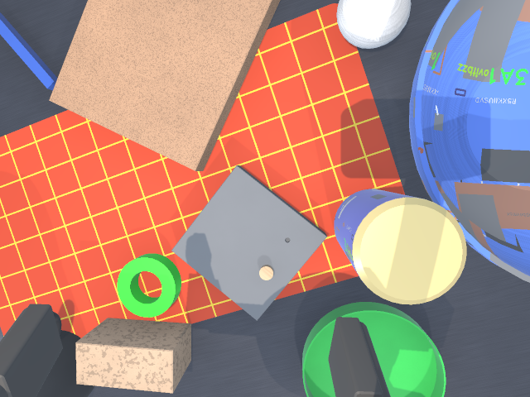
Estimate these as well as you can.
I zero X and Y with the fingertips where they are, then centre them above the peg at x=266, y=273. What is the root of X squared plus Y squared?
around 31 millimeters

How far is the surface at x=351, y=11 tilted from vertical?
around 42°

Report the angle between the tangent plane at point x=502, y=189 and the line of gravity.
around 58°

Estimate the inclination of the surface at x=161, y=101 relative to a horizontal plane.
around 0°

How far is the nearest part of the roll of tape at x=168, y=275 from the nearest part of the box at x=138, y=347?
around 11 millimeters

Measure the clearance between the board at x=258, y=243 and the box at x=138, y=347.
around 53 millimeters

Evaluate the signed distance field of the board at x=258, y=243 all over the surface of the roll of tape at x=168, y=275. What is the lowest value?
around 16 millimeters

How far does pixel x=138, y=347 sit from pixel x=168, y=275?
around 67 millimeters

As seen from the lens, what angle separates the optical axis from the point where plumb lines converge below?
around 6°

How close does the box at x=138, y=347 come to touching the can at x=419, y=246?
around 165 millimeters

